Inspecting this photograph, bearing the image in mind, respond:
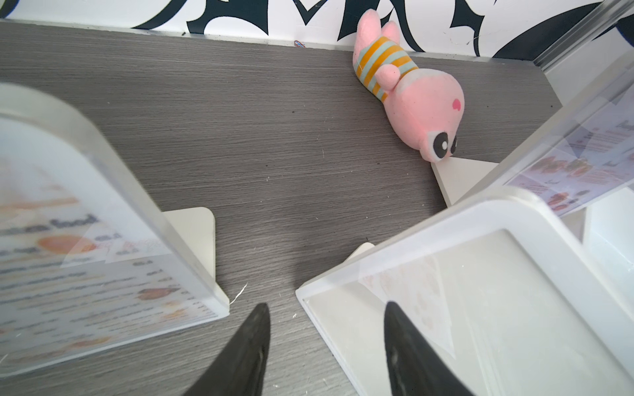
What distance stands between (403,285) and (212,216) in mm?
199

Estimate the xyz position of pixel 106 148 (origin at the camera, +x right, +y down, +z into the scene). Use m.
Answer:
(-0.060, -0.011, 0.062)

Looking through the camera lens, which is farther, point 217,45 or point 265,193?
point 217,45

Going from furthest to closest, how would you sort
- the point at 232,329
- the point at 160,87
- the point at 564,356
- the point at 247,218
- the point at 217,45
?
the point at 217,45, the point at 160,87, the point at 247,218, the point at 232,329, the point at 564,356

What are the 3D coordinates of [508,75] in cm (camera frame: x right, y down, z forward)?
(39.8, -23.1, 47.5)

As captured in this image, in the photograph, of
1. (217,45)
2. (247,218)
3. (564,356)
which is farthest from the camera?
(217,45)

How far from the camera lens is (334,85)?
34.9 centimetres

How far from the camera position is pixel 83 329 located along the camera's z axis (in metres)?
0.139

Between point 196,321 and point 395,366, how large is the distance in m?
0.188

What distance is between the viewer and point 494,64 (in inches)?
18.80

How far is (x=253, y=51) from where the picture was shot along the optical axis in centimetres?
33.6

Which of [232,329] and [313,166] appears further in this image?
[313,166]

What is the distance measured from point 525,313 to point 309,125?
281 millimetres

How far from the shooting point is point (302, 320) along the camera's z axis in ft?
0.750

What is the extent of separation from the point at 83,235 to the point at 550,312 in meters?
0.163

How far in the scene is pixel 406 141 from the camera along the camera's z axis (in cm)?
31.4

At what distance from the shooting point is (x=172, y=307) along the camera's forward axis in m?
0.154

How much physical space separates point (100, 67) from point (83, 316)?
290 millimetres

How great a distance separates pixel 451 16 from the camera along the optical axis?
16.14 inches

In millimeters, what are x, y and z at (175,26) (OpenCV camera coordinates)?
(-224, -232, 334)

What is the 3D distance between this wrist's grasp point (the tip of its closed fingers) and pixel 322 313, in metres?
0.123

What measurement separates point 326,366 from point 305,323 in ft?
0.136

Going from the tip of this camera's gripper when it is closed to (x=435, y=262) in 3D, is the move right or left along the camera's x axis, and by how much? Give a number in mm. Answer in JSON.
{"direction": "right", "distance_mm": 50}

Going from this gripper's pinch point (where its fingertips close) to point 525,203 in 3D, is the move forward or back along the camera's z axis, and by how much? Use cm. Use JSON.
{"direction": "back", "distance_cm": 2.6}

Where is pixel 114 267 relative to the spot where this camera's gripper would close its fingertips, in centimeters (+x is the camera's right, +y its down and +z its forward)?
(-9.1, -1.9, 0.1)

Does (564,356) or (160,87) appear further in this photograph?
(160,87)

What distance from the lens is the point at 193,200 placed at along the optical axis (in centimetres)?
24.4
